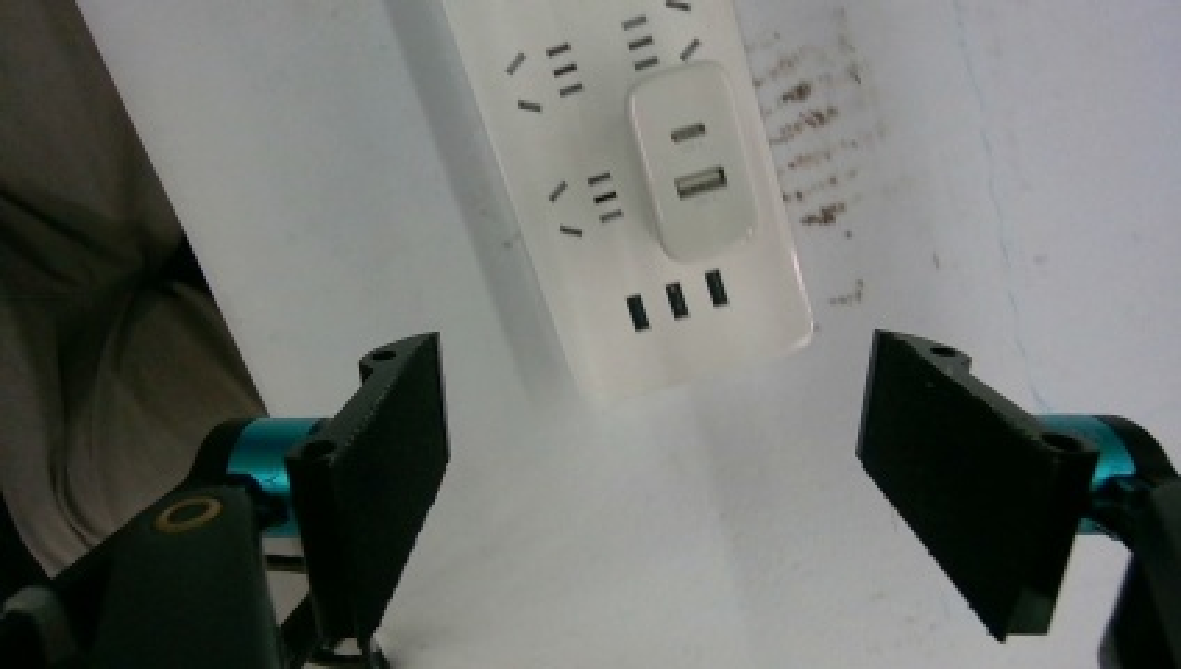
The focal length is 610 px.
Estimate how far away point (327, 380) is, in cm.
24.9
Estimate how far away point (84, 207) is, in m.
0.387
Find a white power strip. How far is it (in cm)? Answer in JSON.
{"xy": [633, 154], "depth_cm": 19.6}
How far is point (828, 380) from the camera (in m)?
0.240
